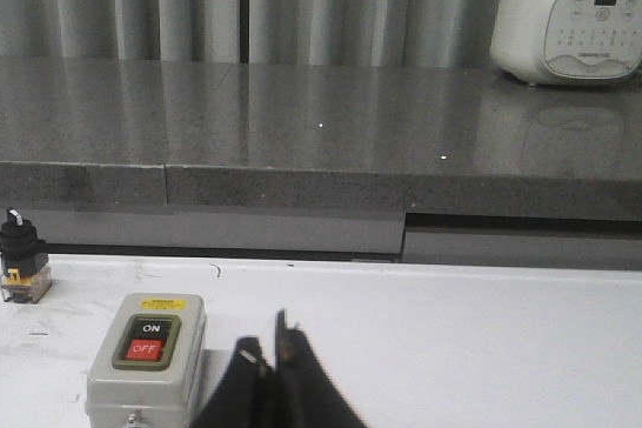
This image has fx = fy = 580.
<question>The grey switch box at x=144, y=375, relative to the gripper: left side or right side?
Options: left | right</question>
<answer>left</answer>
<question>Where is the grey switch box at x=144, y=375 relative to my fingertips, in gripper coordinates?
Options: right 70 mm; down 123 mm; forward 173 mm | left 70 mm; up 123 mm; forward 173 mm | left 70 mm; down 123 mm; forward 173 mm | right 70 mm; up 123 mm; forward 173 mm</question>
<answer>left 70 mm; down 123 mm; forward 173 mm</answer>
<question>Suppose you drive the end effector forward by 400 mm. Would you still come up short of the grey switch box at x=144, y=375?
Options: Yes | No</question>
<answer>No</answer>
